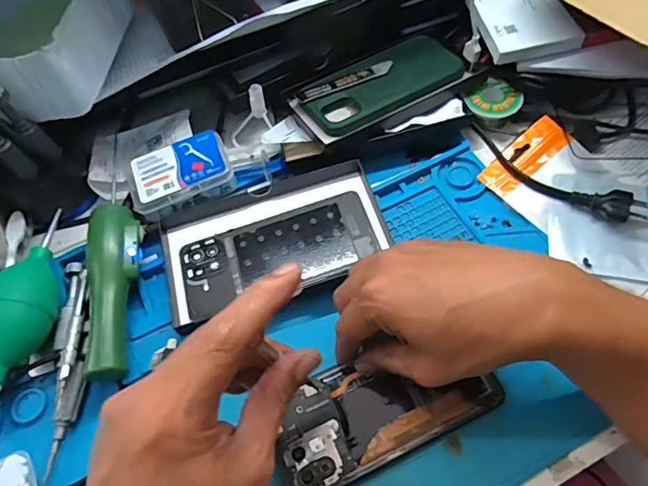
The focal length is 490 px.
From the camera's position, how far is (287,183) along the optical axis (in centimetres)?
42.9

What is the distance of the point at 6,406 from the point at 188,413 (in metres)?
0.23

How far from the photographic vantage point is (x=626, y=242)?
37.8 cm

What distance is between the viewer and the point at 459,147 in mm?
446

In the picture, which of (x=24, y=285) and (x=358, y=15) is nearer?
(x=24, y=285)

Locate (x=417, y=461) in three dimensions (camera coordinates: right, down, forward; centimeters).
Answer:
(6.2, 14.4, 32.0)

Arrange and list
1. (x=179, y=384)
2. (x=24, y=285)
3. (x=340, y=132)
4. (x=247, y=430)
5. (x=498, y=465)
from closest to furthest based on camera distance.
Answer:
(x=179, y=384) → (x=247, y=430) → (x=498, y=465) → (x=24, y=285) → (x=340, y=132)

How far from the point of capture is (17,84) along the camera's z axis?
1.202 ft

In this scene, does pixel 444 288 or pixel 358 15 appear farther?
pixel 358 15

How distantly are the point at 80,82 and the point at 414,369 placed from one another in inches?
12.89

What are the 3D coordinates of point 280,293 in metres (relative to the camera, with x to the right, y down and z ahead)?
(-0.021, 0.025, 0.244)

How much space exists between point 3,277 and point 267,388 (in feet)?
0.78

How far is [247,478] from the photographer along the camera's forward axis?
0.791 ft

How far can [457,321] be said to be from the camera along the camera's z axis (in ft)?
0.84

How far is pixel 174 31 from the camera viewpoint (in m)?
0.46

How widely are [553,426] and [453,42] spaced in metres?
0.38

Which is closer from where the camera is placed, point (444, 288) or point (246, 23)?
point (444, 288)

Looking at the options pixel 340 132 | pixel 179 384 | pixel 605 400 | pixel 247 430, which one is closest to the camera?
pixel 179 384

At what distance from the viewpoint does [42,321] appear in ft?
1.22

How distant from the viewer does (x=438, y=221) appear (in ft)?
1.37

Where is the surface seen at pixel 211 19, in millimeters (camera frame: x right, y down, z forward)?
(-102, -204, 455)

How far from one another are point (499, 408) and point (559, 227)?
16.0 centimetres

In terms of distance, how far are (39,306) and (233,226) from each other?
0.500 ft
